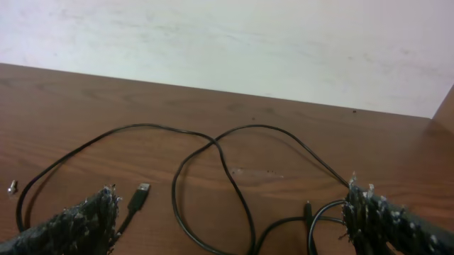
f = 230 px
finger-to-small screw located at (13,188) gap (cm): 32.4
